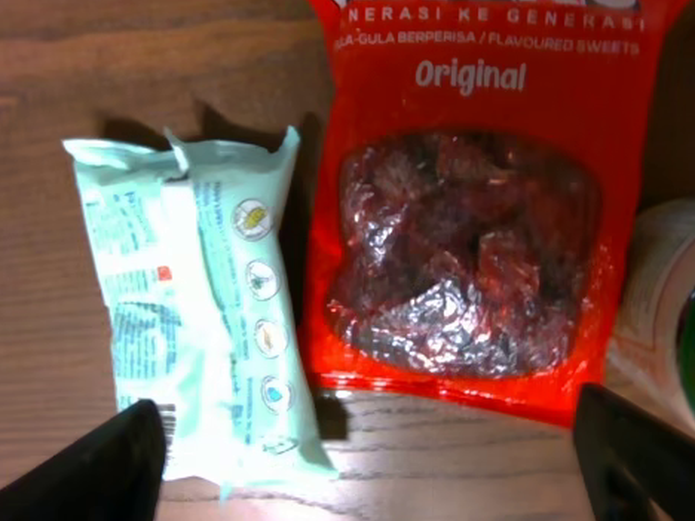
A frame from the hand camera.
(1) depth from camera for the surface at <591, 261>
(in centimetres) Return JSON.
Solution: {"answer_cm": 13.4}
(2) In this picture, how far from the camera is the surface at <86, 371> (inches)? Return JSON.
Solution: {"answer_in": 7.7}
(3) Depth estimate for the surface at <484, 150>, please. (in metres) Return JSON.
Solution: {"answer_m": 0.133}
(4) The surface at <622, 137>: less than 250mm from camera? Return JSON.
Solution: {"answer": true}
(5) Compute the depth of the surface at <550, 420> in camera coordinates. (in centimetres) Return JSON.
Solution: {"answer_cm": 15.5}
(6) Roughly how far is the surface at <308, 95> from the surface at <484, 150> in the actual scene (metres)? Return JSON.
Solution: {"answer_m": 0.070}
